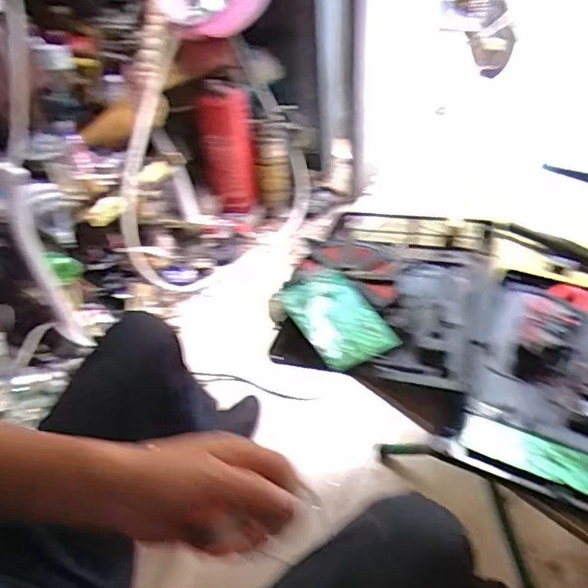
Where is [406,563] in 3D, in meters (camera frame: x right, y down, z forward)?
(0.108, 0.259, 0.469)

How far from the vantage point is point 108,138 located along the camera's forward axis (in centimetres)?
151.6

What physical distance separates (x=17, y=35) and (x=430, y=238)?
3.512ft

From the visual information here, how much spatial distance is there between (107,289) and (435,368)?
41.47 inches

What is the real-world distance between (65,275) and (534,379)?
113.1 centimetres

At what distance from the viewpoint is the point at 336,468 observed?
44.59 inches

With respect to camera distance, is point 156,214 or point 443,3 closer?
point 156,214

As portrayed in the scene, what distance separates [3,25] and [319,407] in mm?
1036

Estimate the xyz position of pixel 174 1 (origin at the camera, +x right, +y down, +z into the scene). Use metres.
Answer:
(-0.336, -0.823, 1.488)

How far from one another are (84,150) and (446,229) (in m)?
1.051

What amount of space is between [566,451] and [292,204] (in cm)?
139.7

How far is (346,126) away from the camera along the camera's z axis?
7.258ft

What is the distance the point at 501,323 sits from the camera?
0.679 meters

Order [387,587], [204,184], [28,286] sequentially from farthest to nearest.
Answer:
[204,184] → [28,286] → [387,587]

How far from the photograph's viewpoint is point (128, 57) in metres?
1.554

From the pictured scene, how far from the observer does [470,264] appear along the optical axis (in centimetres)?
78.2

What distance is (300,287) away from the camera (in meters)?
0.691

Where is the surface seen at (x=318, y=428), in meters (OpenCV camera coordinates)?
(0.058, 0.312, 1.155)

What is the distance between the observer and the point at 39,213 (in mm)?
1274

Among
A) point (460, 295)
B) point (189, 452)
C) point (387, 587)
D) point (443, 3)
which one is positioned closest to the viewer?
point (189, 452)

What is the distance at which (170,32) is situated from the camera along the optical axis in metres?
1.508

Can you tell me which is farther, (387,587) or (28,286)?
(28,286)

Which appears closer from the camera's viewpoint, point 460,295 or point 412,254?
point 460,295
